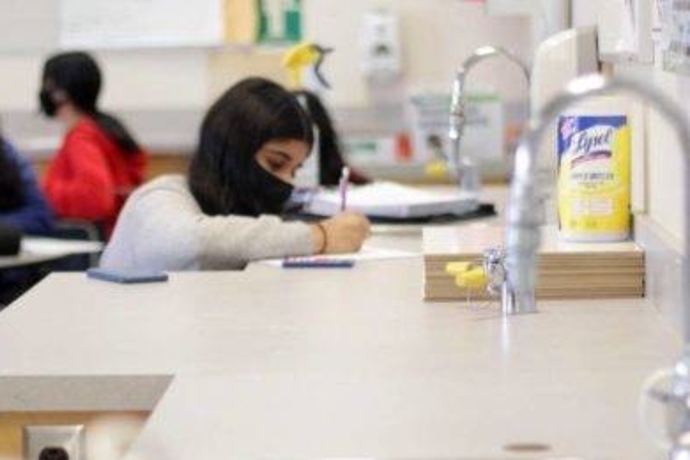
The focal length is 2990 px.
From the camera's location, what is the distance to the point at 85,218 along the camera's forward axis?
8490mm

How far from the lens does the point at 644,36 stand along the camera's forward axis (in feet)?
14.0

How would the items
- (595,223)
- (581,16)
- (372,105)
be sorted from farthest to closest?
(372,105) → (581,16) → (595,223)

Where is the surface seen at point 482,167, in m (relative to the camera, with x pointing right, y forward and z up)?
(0.41, 8.97, 0.19)

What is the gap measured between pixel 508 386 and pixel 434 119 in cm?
601

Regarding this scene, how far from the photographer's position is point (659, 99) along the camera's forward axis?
2.15 m

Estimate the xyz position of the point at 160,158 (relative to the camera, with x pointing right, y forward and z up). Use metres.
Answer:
(-0.61, 9.83, 0.24)

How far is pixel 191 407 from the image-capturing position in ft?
10.0

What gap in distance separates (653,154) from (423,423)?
62.5 inches

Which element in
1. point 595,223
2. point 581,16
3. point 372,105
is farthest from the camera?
point 372,105

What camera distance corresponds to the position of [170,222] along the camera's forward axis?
5.47 m

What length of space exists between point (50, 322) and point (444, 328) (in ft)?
1.90

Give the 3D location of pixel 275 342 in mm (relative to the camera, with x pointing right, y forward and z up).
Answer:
(-88, 3784, -142)

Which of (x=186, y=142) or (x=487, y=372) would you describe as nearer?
(x=487, y=372)

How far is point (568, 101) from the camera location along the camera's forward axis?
218 centimetres

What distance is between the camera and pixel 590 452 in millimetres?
2693

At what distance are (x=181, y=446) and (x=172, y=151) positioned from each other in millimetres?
7068

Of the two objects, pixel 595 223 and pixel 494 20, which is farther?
pixel 494 20

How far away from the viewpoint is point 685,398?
243cm

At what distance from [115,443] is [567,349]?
24.9 inches

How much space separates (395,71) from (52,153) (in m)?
1.17

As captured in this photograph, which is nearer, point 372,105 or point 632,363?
point 632,363

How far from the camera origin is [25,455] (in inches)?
138
